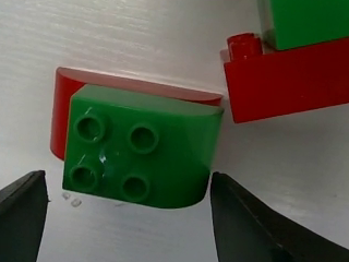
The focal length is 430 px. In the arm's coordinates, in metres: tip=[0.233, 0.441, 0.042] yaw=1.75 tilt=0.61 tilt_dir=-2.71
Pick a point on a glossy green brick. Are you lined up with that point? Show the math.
Glossy green brick: pixel (135, 146)
Going straight down, the gripper lands at: (126, 183)
Error right in the picture ≈ 0.007 m
Error up in the picture ≈ 0.019 m
Picture right, in the arm's axes = (cos(yaw), sin(yaw)) = (cos(1.75), sin(1.75)) = (-0.178, 0.984)
Picture up, in the arm's axes = (-sin(yaw), cos(yaw)) = (-0.984, -0.178)
Move = error right * picture right + error up * picture up = 0.007 * (-0.178, 0.984) + 0.019 * (-0.984, -0.178) = (-0.020, 0.004) m
Goal = tip + move = (0.233, 0.441) + (-0.020, 0.004) = (0.213, 0.445) m
Length of the move = sqrt((-0.020)^2 + 0.004^2) = 0.02040 m
Lined up (within 0.02 m)? 0.02040 >= 0.02, so no
